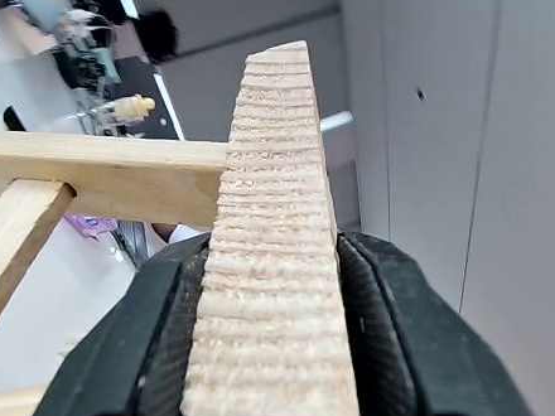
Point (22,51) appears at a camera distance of 0.76 meters.
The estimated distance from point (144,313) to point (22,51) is 0.91 meters.
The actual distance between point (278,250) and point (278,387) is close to 0.03 meters.
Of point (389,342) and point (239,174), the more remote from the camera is point (239,174).
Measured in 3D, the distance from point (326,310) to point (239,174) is 0.05 meters.
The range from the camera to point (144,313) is 0.06 meters.
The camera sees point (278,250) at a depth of 0.08 meters.
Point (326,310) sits 0.07 meters from the camera.
